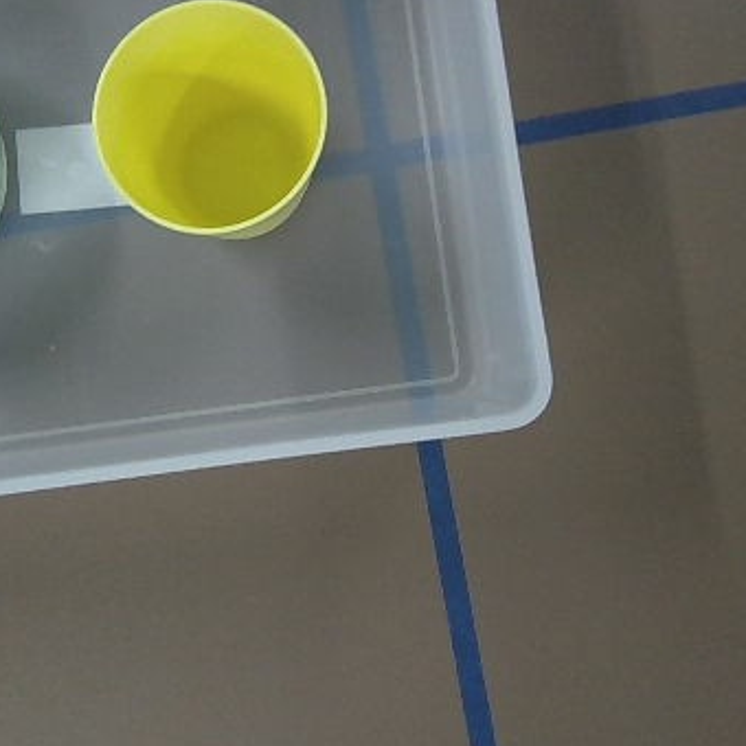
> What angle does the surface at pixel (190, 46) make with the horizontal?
~84 deg.
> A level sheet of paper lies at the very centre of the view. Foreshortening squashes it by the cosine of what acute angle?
~2 deg.
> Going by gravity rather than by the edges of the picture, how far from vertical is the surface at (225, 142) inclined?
~86 deg.
